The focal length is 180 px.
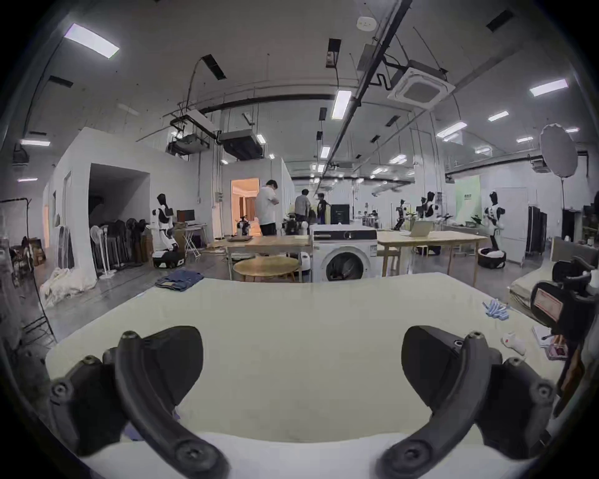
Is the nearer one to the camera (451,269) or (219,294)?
(219,294)

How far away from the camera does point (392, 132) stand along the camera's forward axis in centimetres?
711.2

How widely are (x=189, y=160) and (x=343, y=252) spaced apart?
252.99 inches

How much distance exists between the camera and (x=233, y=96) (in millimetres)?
4283

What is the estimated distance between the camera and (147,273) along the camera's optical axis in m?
2.636

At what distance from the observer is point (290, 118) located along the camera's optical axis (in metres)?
6.478

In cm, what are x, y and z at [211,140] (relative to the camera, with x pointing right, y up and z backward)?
(-314.0, 352.6, -516.6)

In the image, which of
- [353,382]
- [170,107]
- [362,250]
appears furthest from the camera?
[170,107]

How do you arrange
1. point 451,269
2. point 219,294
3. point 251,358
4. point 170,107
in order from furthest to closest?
point 170,107 → point 451,269 → point 219,294 → point 251,358

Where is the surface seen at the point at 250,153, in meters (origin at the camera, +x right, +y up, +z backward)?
(-1.666, 2.926, -5.452)

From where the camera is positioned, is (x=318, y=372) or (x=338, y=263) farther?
(x=338, y=263)

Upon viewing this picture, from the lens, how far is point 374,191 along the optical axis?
804.3 centimetres

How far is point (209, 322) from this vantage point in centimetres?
59.1

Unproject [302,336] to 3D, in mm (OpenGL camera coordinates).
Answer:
(10, -330, -548)

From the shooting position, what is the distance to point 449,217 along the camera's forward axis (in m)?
3.418

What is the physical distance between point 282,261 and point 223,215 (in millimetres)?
5094

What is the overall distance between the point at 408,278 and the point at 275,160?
615.1cm

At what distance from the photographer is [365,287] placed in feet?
3.131

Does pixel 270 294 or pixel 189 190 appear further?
pixel 189 190

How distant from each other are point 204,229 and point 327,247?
213.00 inches

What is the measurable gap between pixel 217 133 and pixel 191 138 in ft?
3.318

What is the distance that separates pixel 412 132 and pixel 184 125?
26.438 ft

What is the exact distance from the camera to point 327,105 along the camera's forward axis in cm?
550.3
